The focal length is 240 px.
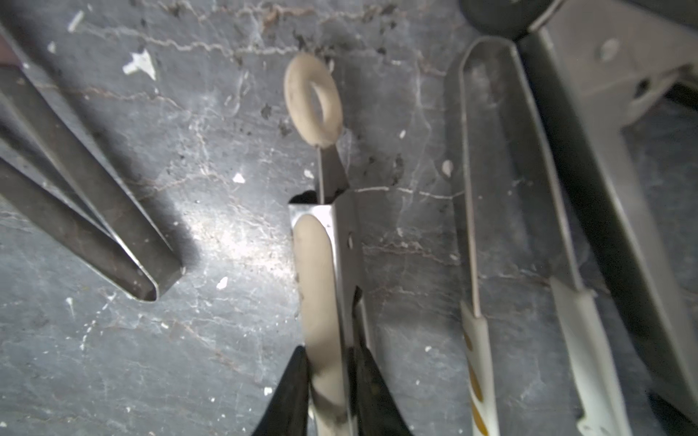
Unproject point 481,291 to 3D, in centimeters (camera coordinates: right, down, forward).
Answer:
(5.8, 2.7, 9.7)

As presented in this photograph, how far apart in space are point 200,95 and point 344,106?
0.049 metres

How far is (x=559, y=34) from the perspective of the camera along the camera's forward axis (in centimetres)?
5.7

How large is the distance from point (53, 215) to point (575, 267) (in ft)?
0.634

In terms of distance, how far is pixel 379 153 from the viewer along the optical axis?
0.084 m

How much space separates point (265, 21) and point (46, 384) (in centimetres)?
21.0

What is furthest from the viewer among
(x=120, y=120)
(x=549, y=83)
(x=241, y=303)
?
(x=241, y=303)

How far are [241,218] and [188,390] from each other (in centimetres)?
10.0

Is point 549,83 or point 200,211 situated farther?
point 200,211

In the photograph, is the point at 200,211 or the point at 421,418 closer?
the point at 200,211

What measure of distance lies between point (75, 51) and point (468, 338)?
0.545 ft

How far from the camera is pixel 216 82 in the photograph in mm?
81

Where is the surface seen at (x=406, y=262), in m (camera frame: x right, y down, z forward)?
(0.028, 0.016, 0.096)

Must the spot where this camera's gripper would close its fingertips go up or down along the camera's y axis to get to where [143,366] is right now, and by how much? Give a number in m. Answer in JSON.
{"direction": "down", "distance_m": 0.021}

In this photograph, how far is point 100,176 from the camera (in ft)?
0.294

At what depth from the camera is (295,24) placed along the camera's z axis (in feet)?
0.243

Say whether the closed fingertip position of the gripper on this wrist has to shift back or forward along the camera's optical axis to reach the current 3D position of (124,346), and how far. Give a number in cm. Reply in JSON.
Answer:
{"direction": "forward", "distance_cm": 2.7}

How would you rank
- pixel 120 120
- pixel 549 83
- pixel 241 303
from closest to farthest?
pixel 549 83 < pixel 120 120 < pixel 241 303

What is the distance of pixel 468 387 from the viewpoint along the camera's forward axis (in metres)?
0.114

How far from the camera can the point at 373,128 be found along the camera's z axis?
8.2 cm

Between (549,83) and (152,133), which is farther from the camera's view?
(152,133)

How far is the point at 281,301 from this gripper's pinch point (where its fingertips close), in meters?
0.032

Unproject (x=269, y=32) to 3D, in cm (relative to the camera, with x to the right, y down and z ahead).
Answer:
(-2.1, -5.4, 7.5)

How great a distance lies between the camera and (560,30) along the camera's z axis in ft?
0.187

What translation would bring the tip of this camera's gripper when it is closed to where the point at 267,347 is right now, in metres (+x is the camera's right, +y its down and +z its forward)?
(-0.033, 0.006, 0.021)

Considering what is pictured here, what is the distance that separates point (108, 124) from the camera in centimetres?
8.8

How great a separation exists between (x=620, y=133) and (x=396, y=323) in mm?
89
